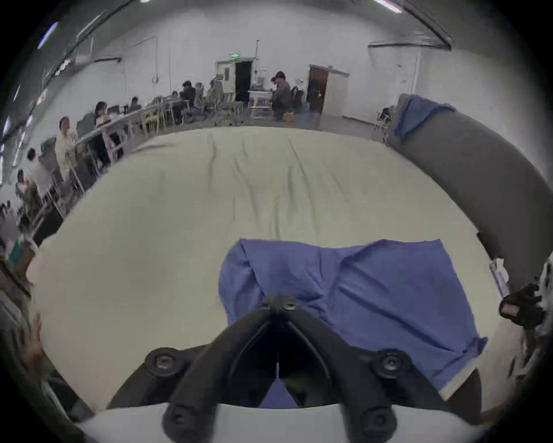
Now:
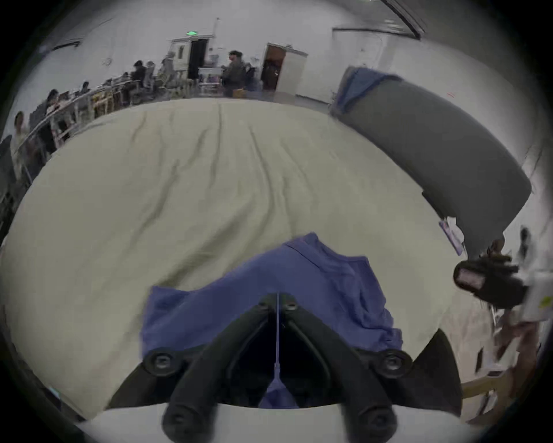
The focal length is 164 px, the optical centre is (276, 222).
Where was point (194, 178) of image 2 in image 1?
[301, 239]
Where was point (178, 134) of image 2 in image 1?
[262, 177]
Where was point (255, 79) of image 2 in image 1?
[302, 102]
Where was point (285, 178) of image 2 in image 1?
[379, 239]
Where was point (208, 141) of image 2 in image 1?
[298, 190]
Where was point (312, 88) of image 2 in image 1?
[357, 108]
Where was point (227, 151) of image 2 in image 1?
[322, 205]
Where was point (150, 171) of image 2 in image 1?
[248, 224]
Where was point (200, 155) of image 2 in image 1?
[297, 208]
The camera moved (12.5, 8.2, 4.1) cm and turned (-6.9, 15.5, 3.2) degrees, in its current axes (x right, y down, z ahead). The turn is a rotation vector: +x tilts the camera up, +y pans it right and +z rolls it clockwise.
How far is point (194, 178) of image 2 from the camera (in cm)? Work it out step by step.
Same point in image 1: (301, 239)
Lens distortion: too large to triangulate
Depth ~ 29.5 cm
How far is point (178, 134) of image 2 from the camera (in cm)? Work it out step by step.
Same point in image 1: (262, 177)
Lens distortion: too large to triangulate
Depth ~ 40.6 cm
